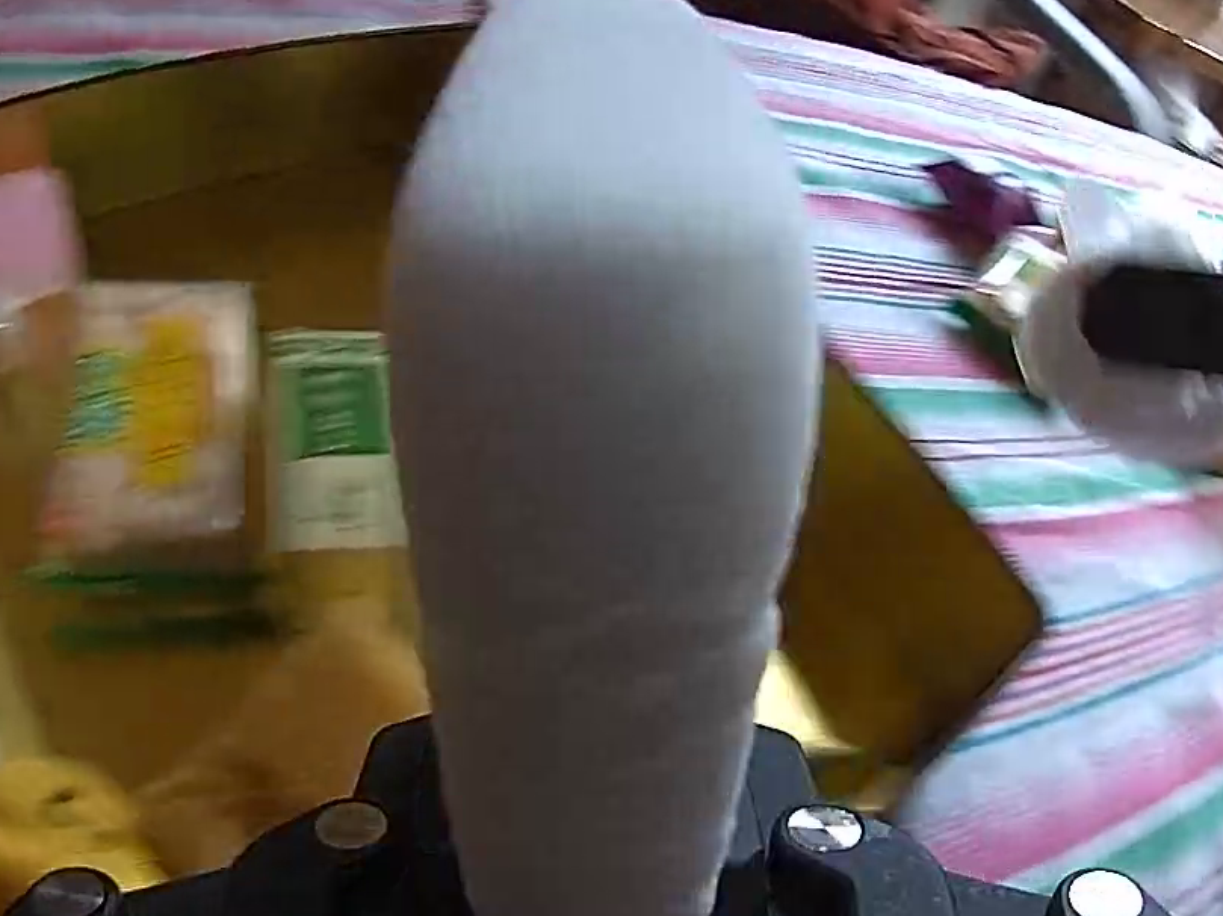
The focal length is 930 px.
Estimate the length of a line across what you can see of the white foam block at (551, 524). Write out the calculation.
Physical size ≈ 2.1 cm
Opposite edges: (409, 531), (801, 512)
Size in the image = √((801 − 409)² + (531 − 512)²) = 392 px
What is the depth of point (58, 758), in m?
0.172
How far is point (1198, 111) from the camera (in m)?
1.114
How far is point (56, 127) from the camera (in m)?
0.251
